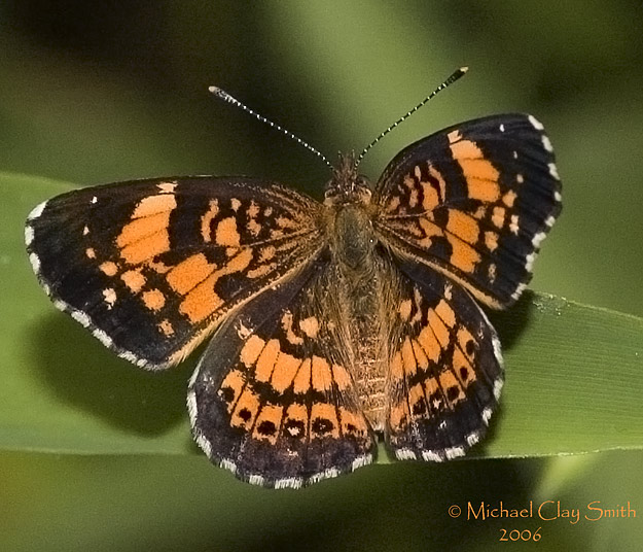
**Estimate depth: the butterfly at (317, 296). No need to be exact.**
11 cm

